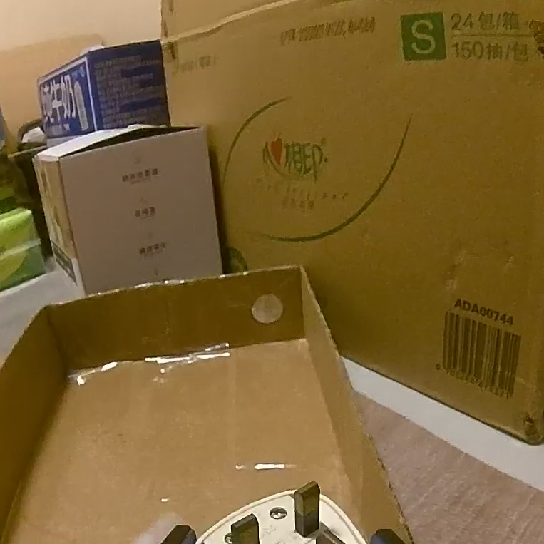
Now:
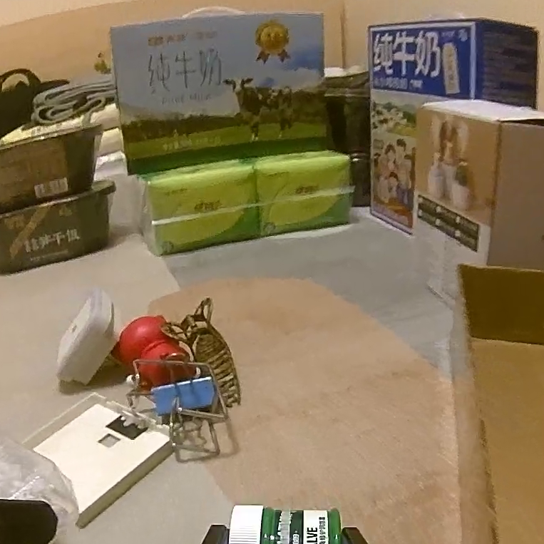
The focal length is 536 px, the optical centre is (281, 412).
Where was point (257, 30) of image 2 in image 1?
out of view
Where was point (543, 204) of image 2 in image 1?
[132, 220]
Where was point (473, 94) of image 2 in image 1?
[95, 126]
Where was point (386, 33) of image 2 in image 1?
[45, 84]
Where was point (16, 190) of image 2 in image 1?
out of view
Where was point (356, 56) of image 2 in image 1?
hidden
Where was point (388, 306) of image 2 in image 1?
hidden
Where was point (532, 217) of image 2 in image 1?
[121, 236]
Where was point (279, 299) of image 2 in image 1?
out of view
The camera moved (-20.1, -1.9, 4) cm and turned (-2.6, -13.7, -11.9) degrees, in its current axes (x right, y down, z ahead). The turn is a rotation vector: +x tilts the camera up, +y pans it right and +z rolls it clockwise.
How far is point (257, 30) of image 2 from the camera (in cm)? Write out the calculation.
In image 1: out of view, so can't triangulate
Depth by eye ≈ 53.7 cm
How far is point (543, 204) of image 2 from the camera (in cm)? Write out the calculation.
In image 1: (132, 220)
Lens distortion: too large to triangulate
Depth by eye ≈ 37.6 cm
